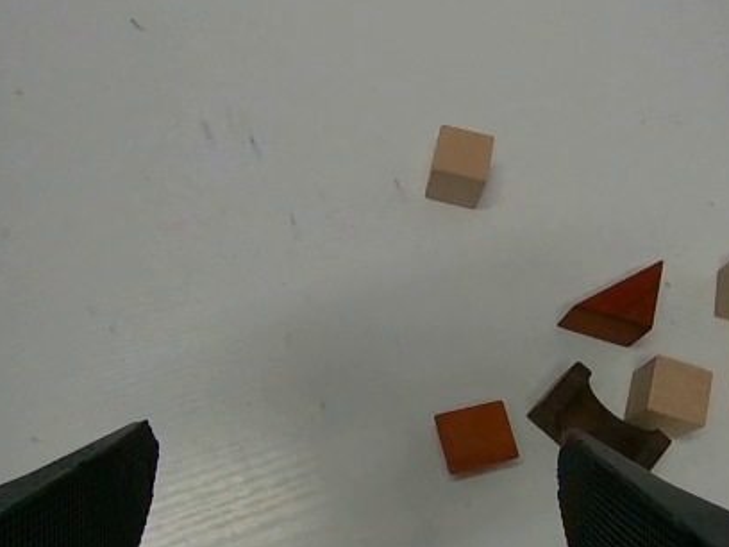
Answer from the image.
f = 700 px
**Which side of the image would the tan cube located at <460, 170> move toward on its way to the red triangle, the left or the right?**
Right.

**Is a 0.3 m forward movement of the gripper going to overshoot the red triangle with the fingertips? Return a boolean.**
True

**Compared to the red triangle, is the reddish-brown cube located at <476, 435> more to the left or to the right in this photo?**
Left.

**Considering only the image's vertical axis, to reach the red triangle, which way does the reddish-brown cube located at <476, 435> need to move?**
Up.

